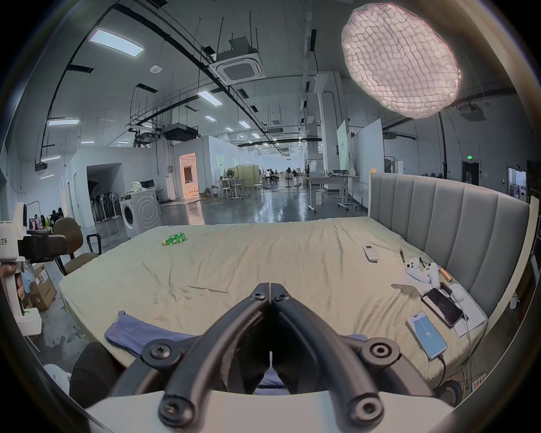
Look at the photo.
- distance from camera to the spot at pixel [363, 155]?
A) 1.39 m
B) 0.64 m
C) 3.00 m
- C)
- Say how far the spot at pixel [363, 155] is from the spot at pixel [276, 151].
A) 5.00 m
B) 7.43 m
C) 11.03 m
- A)
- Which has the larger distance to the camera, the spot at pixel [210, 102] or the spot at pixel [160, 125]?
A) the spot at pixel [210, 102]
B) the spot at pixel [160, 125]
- B)
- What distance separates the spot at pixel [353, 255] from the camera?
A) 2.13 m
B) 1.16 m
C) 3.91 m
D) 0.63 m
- D)
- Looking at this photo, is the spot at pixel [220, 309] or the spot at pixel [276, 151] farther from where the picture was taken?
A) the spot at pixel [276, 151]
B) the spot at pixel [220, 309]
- A)
